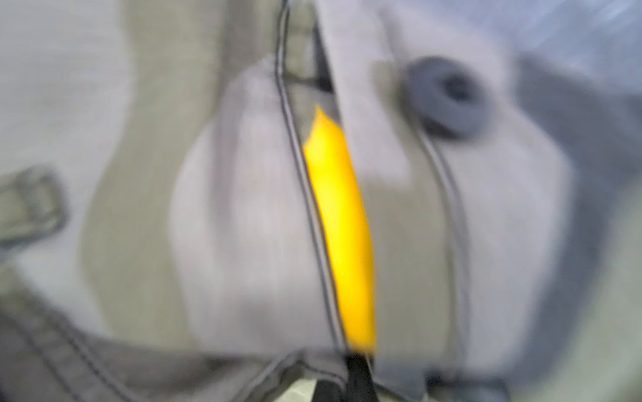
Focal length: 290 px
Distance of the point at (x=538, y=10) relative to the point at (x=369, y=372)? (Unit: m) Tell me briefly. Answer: As the crow flies, the point at (x=369, y=372) to the point at (x=538, y=10) is 0.132 m.
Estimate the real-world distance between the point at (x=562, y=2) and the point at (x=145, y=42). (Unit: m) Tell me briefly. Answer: The point at (x=562, y=2) and the point at (x=145, y=42) sit about 0.138 m from each other.
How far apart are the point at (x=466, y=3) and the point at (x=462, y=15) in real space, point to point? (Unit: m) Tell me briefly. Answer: The distance separating the point at (x=466, y=3) and the point at (x=462, y=15) is roughly 0.004 m.
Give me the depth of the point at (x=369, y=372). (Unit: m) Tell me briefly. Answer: The z-distance from the camera to the point at (x=369, y=372) is 0.084 m.
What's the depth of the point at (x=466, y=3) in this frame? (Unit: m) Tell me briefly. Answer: The camera is separated from the point at (x=466, y=3) by 0.102 m.
